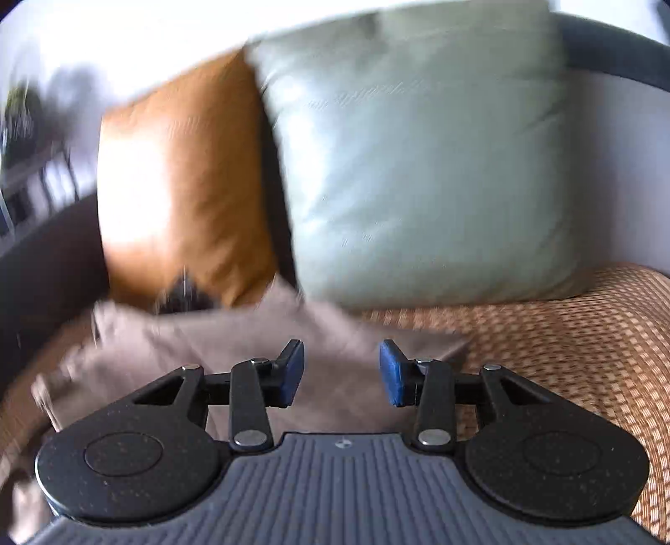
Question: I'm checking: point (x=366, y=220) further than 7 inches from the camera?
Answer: yes

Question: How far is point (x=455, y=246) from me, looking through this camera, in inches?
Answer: 13.3 inches

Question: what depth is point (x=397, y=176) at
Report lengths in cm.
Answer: 32.9 centimeters

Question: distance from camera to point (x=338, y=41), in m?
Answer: 0.291 meters

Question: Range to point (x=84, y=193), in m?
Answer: 0.560 meters

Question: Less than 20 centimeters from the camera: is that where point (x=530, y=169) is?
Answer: no

